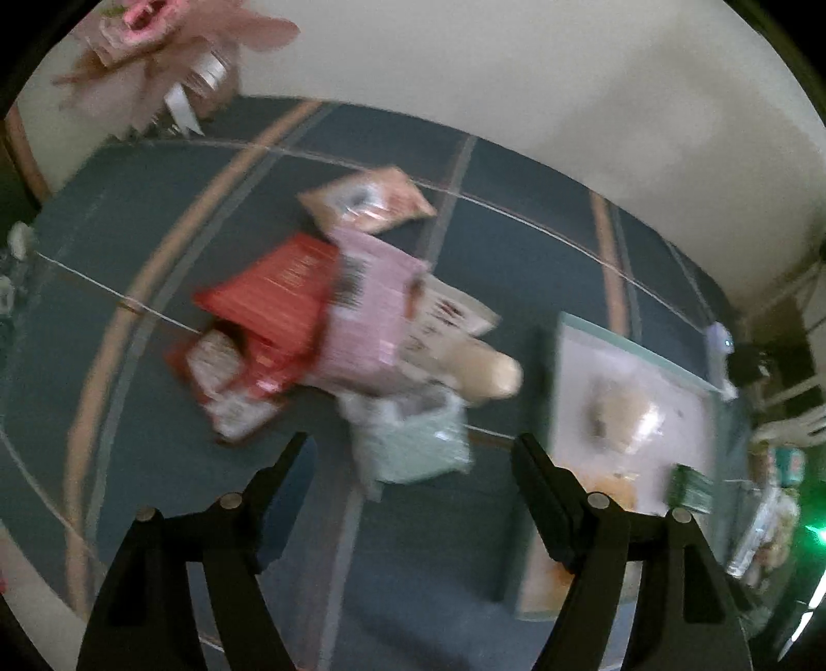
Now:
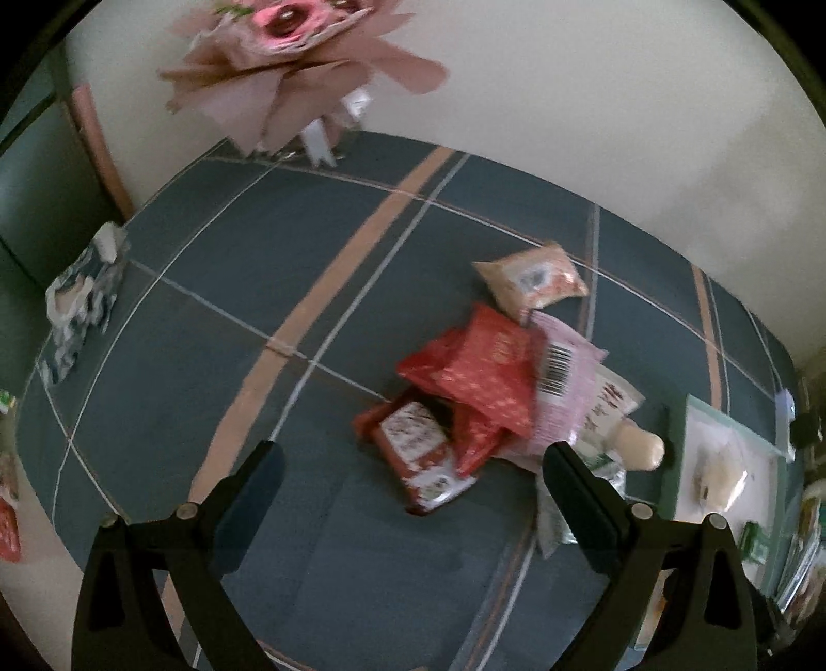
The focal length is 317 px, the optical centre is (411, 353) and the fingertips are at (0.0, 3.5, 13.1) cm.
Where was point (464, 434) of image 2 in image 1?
[250, 357]
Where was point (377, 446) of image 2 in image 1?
[187, 378]
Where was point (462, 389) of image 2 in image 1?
[234, 310]
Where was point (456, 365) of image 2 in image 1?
[233, 287]
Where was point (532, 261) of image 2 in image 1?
[354, 183]
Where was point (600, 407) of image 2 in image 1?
[431, 326]
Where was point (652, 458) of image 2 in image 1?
[497, 381]
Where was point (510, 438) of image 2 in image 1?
[307, 360]
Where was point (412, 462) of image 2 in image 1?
[210, 390]
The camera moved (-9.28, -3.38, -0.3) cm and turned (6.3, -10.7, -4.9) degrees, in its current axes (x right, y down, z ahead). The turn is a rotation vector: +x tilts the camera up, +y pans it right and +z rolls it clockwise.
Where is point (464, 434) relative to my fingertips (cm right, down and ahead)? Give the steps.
Same point in image 1: (250, 357)
Lens distortion: too large to triangulate
Depth ~ 18.2 cm
Right of the camera ~ 3.1 cm
Down from the camera ~ 4.8 cm
From the fingertips = (right, down, depth) - fingertips = (3.1, 4.8, 18.2) - (0.0, 3.5, 13.1) = (3.1, 1.3, 5.1) cm
Would the fingertips close on that exact spot? no
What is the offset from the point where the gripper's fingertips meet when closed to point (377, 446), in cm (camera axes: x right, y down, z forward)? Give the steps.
Same point in image 1: (187, 378)
Lens distortion: too large to triangulate
Depth ~ 21.0 cm
Right of the camera ~ -2.3 cm
Down from the camera ~ 6.4 cm
From the fingertips = (right, down, depth) - fingertips = (-2.3, 6.4, 21.0) - (0.0, 3.5, 13.1) = (-2.3, 2.9, 7.9) cm
Would the fingertips close on that exact spot? no
